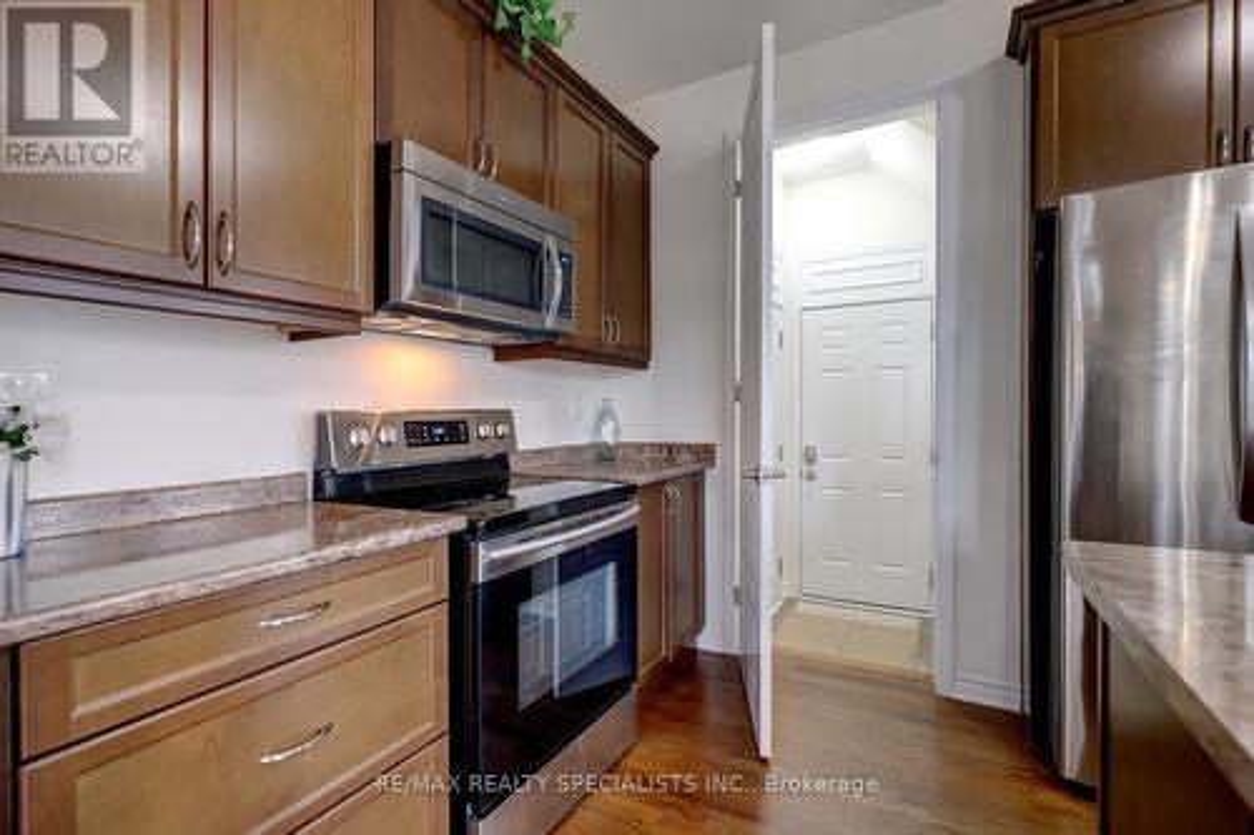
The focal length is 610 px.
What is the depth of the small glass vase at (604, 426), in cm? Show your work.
Edge pixels: (606, 398), (606, 462)
Real size ≈ 31.2 cm
Apparent size = 462 - 398 = 64 px
Distance from the camera = focal length × real size / apparent size = 610 × 31.2 / 64 = 297.4 cm
